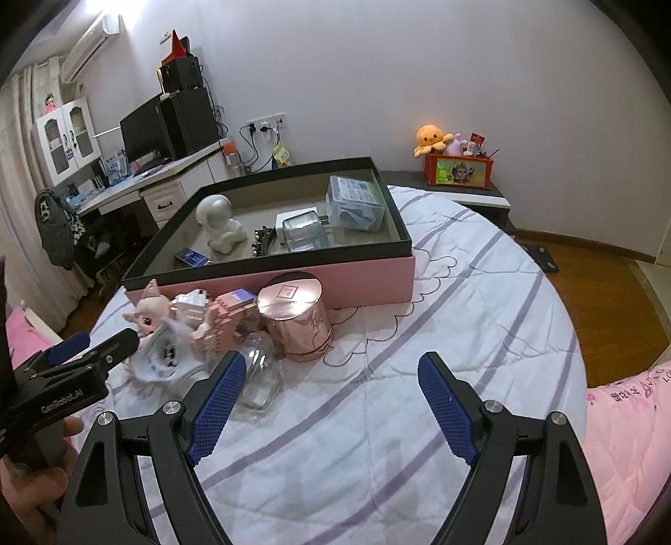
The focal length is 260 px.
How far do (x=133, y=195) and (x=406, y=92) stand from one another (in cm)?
151.2

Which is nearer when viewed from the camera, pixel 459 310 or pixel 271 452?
pixel 271 452

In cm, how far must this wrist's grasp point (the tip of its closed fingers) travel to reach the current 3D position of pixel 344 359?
5.3

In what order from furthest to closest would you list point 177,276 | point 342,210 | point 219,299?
1. point 342,210
2. point 177,276
3. point 219,299

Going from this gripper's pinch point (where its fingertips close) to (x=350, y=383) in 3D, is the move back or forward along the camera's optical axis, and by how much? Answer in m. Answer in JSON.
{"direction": "forward", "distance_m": 0.036}

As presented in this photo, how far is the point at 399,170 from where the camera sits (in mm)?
1286

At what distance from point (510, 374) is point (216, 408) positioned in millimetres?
180

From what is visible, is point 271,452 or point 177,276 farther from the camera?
point 177,276

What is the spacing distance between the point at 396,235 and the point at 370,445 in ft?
0.554

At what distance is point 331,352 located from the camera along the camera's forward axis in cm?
18.6

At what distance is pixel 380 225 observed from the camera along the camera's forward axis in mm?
280

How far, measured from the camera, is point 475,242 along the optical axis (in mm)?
252

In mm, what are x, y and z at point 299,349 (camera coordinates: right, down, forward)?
(-22, 43, 177)

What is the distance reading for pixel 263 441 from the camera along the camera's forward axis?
0.140 meters

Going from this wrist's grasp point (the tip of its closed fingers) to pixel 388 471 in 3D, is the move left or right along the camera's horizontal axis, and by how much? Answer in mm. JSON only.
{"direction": "right", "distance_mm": 32}

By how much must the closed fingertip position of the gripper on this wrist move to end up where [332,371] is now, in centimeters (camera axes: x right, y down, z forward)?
(0.0, 2.2, 4.5)

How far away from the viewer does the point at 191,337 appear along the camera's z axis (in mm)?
158

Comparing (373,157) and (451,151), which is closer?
(451,151)

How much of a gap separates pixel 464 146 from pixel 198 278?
130.3cm

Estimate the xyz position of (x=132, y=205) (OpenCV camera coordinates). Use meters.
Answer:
(-1.662, -0.693, 1.618)

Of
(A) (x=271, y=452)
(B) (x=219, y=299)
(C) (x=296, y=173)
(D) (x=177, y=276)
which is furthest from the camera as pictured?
(C) (x=296, y=173)

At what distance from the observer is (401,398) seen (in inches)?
5.95

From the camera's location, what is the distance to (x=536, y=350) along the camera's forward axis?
149 mm

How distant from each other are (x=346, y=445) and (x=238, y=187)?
1.240ft

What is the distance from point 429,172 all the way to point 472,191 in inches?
8.98

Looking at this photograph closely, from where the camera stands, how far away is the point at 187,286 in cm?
20.0

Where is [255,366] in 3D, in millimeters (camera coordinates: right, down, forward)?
(-54, 56, 174)
